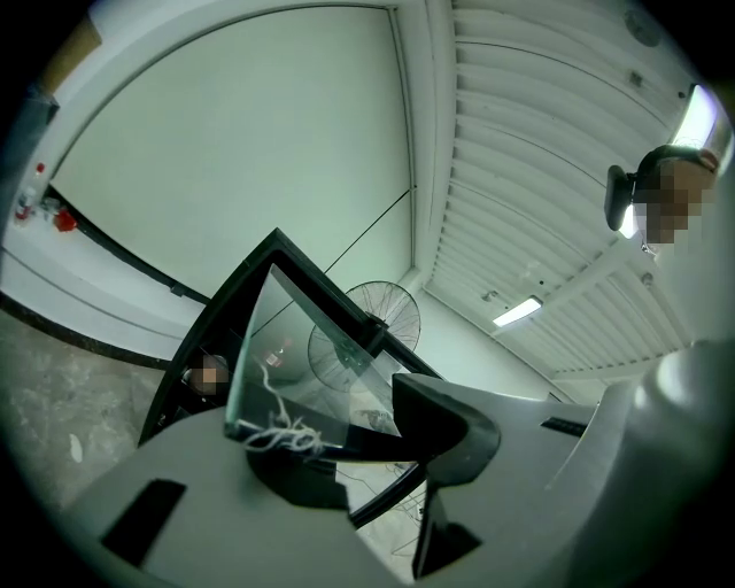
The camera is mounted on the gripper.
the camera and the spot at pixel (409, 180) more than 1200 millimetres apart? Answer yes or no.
yes
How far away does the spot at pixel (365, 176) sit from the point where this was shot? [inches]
49.0 inches
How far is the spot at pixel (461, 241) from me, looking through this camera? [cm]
235.0 centimetres
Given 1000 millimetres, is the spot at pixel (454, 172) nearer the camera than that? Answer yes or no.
no
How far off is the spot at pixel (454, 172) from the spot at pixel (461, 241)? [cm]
105.3 centimetres
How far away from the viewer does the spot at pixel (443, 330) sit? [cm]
352.8 centimetres
